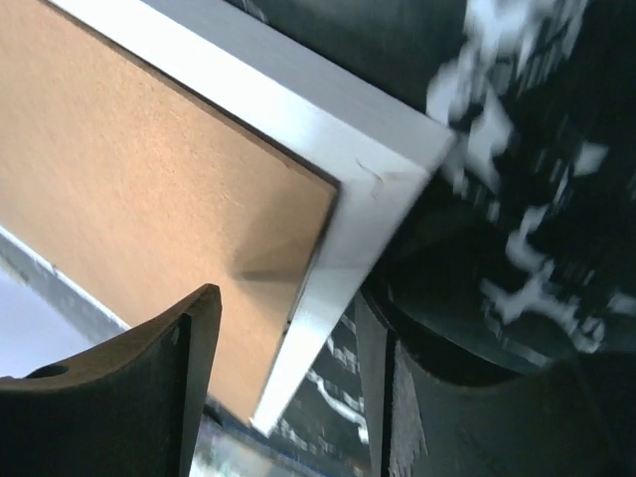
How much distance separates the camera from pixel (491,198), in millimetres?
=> around 96 millimetres
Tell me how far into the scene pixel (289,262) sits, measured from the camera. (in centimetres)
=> around 13.6 centimetres
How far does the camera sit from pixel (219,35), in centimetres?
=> around 9.5 centimetres
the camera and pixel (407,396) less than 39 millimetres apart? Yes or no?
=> no
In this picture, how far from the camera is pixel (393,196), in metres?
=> around 0.098 metres
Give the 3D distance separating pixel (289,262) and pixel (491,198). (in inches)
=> around 2.5 inches
